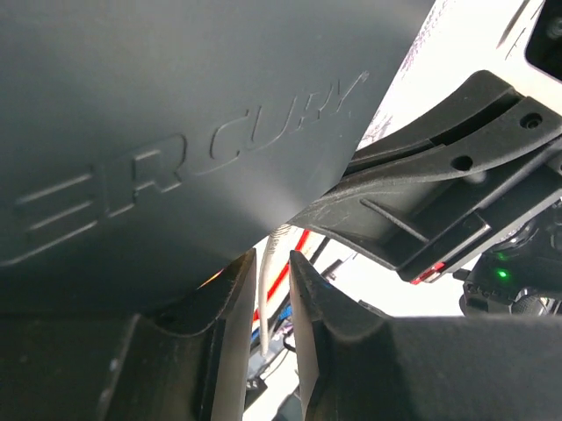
Could you estimate how far point (234, 278) is from the camera?
A. 2.1 inches
B. 4.1 inches
C. 1.1 inches
Answer:
B
Is point (498, 259) less than 20 inches away from where the picture was taken?
A. Yes
B. No
Answer:
A
At what distance from the camera does point (258, 147) appear?
A. 5.0 inches
B. 2.9 inches
Answer:
B
Looking at this photo, what's the depth of point (370, 289)?
A. 33.5 inches
B. 51.1 inches
C. 78.2 inches
D. 21.9 inches
Answer:
A
How far is point (199, 234) from me, looking through this camera?
A. 6.6 inches
B. 14.2 inches
C. 3.1 inches
Answer:
C
What distance separates point (514, 151) from the camera?
A. 2.9 inches
B. 5.7 inches
C. 1.5 inches
Answer:
B
